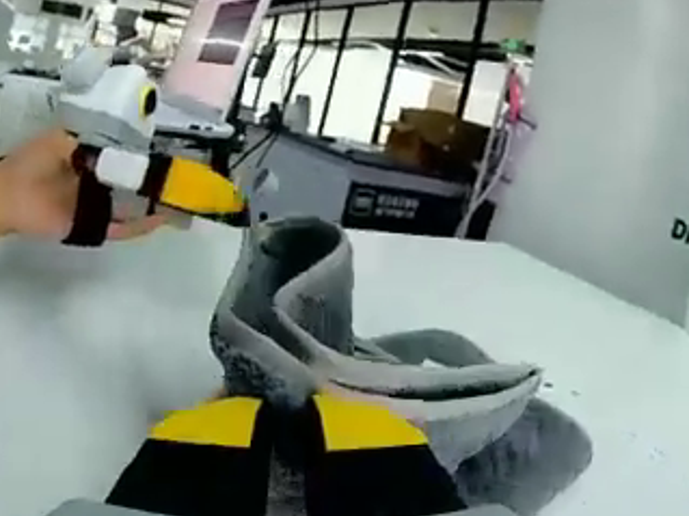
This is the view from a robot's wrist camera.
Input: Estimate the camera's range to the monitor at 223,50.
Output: I'd estimate 0.651 meters.
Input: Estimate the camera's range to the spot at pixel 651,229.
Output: I'd estimate 2.101 meters.
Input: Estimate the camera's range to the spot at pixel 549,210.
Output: I'd estimate 2.462 meters.
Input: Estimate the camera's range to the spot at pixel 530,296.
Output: I'd estimate 0.725 meters.
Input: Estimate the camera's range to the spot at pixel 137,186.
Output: I'd estimate 0.249 meters.
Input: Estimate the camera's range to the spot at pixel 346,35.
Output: I'd estimate 4.852 meters.
